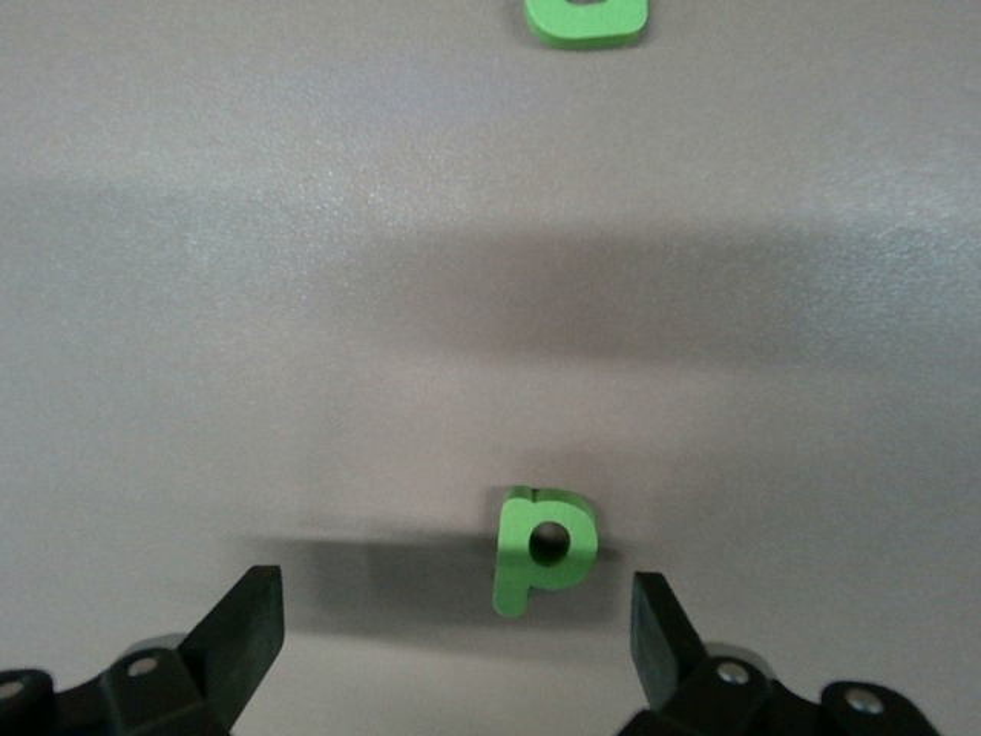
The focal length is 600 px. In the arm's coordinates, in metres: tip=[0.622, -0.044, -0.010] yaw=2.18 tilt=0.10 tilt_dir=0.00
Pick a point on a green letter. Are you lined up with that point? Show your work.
Green letter: at (526, 568)
Going straight down, the gripper lands at: (458, 599)
Gap right in the image ~ 0.020 m
Gap up in the image ~ 0.018 m
Image right, in the arm's axes = (cos(yaw), sin(yaw)) = (cos(2.18), sin(2.18)) = (-0.572, 0.820)
Image up, in the arm's axes = (-sin(yaw), cos(yaw)) = (-0.820, -0.572)
Move = gap right * image right + gap up * image up = 0.020 * (-0.572, 0.820) + 0.018 * (-0.820, -0.572) = (-0.026, 0.006) m
New position = tip + move = (0.622, -0.044) + (-0.026, 0.006) = (0.596, -0.038) m
Length of the move = sqrt((-0.026)**2 + 0.006**2) = 0.027 m
Lined up (within 0.02 m)? 0.027 >= 0.02, so no
